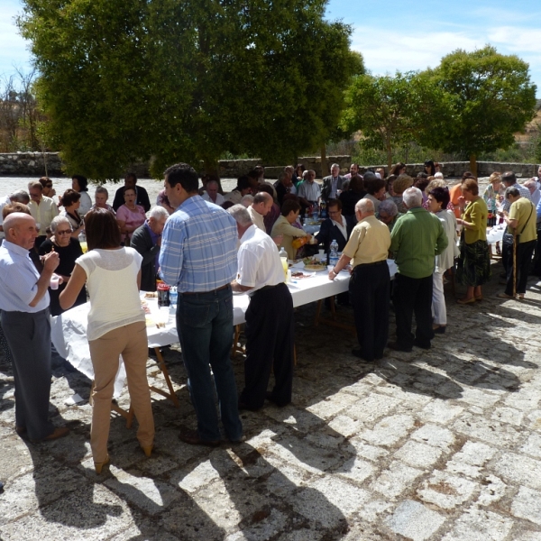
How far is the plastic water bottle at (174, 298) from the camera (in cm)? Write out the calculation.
Edges: (174, 286), (174, 307)
Actual span ≈ 18.6 cm
Span in the image = 307 − 286 = 21 px
Focal length ≈ 580 px
Distance = focal length × actual span ÷ span in the image = 580 × 18.6 ÷ 21 = 513.7 cm
